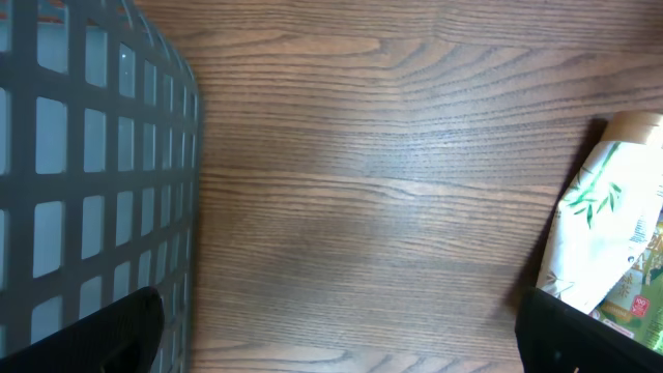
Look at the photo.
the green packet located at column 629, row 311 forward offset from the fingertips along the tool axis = 12 cm.
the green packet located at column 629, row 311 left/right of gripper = Right.
